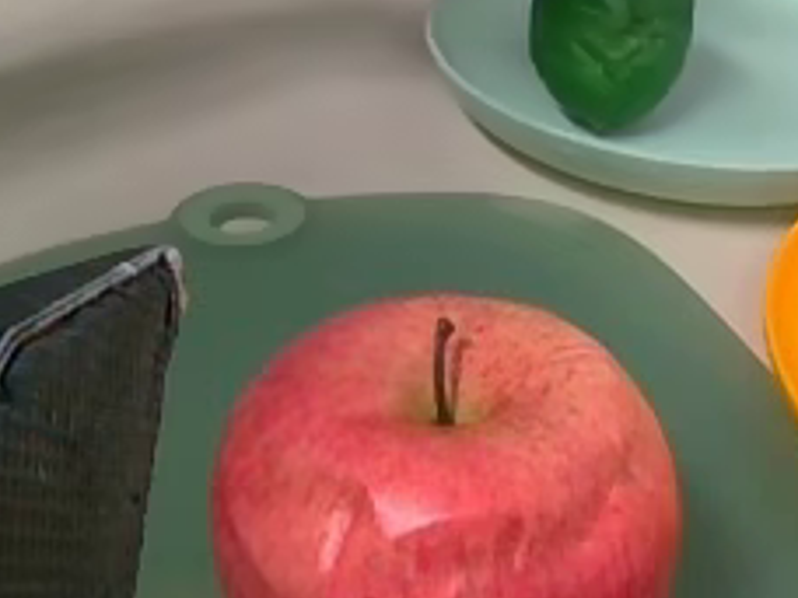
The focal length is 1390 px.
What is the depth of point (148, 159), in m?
0.43
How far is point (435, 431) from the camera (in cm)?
22.0
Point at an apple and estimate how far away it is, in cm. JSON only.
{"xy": [446, 512], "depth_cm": 20.8}
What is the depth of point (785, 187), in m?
0.41
